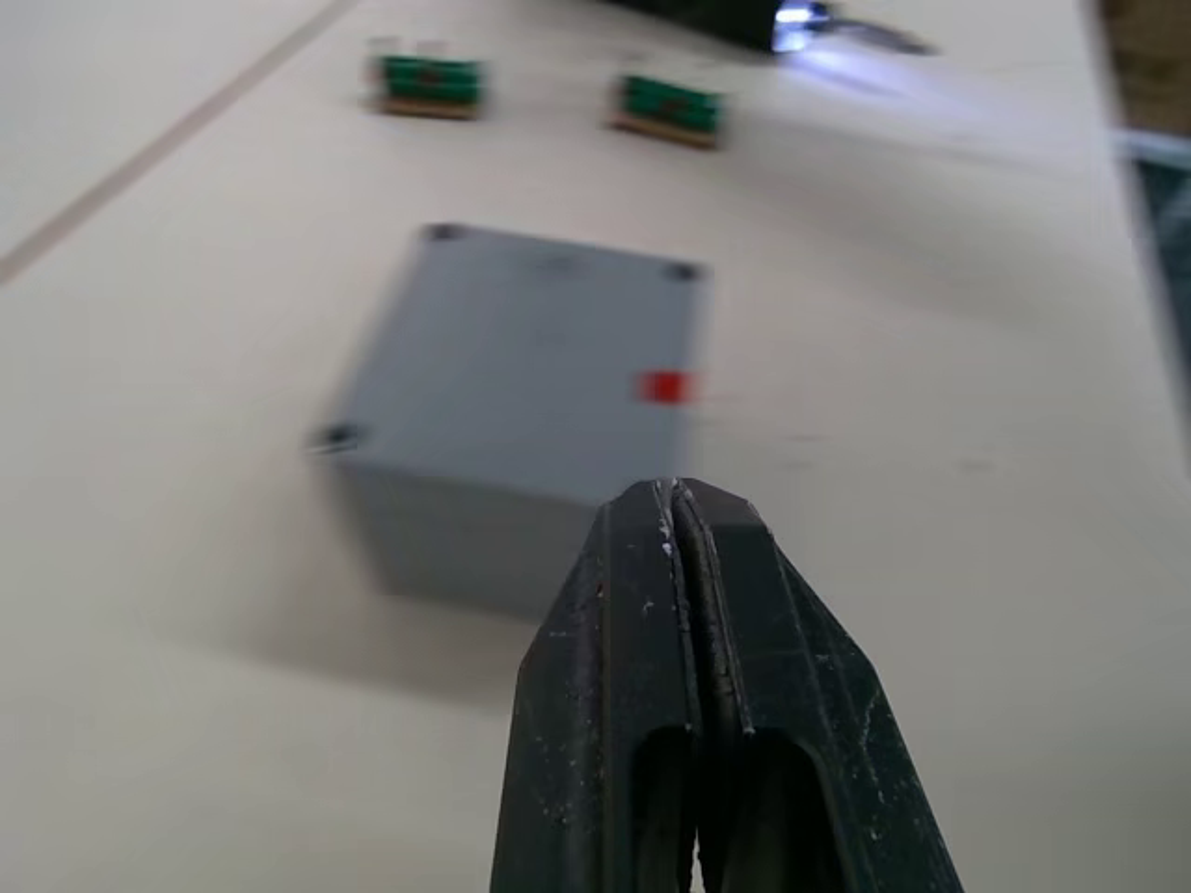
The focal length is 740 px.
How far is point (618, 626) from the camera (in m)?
0.066
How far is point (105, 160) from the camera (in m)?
0.276
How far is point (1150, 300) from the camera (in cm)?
27.4
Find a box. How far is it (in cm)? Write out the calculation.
Pixel: (518, 389)
Edges: (343, 396), (679, 450)
Apparent size = √((679 − 343)² + (450 − 396)²) = 340 px
True size ≈ 6.9 cm
Distance = focal length × true size ÷ apparent size = 740 × 6.9 ÷ 340 = 15.0 cm
